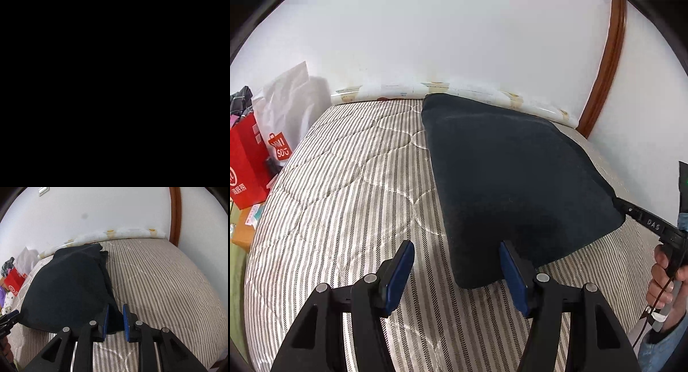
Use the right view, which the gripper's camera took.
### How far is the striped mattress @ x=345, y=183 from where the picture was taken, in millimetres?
207mm

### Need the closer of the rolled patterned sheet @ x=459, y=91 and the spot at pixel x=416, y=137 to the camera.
the spot at pixel x=416, y=137

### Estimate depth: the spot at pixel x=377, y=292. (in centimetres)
6.6cm

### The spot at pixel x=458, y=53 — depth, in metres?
0.371m

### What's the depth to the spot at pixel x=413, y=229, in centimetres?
18.2cm

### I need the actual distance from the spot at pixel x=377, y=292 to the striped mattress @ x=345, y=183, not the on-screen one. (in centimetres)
19.4cm

